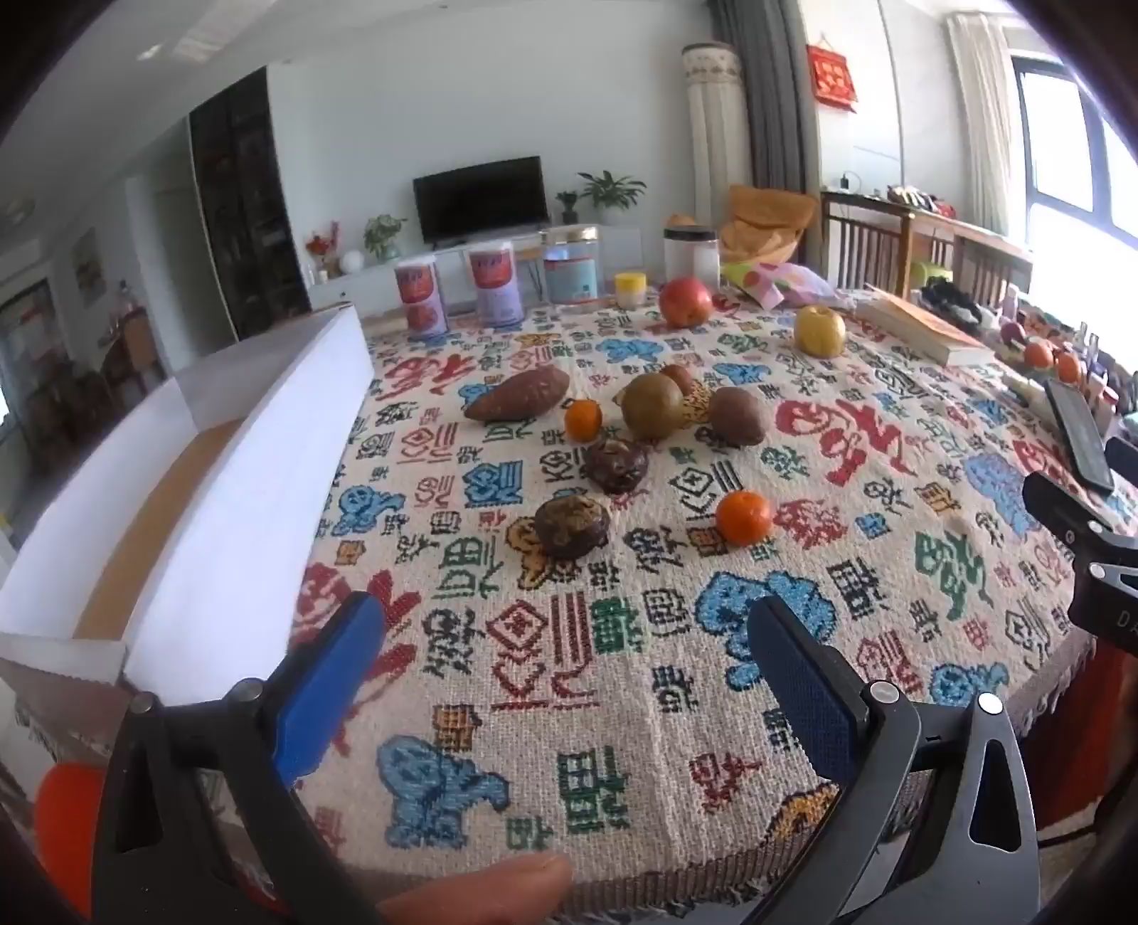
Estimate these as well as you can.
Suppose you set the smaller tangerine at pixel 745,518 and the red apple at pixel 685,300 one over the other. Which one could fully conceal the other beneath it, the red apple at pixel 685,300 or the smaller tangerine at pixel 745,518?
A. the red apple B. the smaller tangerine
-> A
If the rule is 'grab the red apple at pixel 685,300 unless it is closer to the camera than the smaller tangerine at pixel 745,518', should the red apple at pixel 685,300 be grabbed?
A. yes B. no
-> A
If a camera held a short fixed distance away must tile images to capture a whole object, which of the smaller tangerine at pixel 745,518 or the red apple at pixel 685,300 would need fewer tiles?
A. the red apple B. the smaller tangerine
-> B
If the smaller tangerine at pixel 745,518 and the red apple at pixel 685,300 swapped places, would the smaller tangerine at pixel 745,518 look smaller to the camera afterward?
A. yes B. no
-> A
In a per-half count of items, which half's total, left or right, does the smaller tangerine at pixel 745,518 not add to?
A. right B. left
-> B
